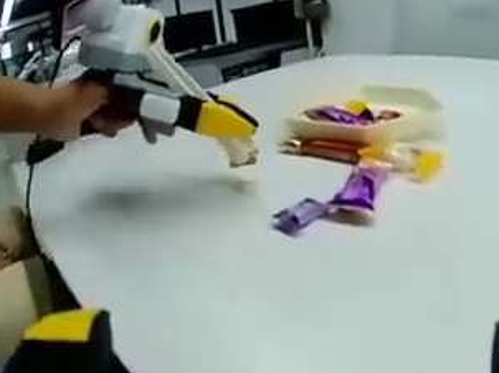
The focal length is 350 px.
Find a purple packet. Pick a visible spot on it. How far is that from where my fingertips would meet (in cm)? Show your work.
Where the fingertips would meet: pixel (323, 299), depth ≈ 12.8 cm
Purple packet: pixel (289, 220), depth ≈ 25.5 cm
Ahead = object depth - fingertip depth = 25.5 - 12.8 = 12.7 cm
Right of the fingertips ≈ -1.5 cm
Down from the fingertips ≈ -0.9 cm
Straight-line distance = √(ahead² + right² + down²) = √(12.7² + (-1.5)² + (-0.9)²) = 12.8 cm
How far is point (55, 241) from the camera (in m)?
0.27
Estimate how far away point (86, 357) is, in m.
0.07
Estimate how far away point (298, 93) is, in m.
0.72
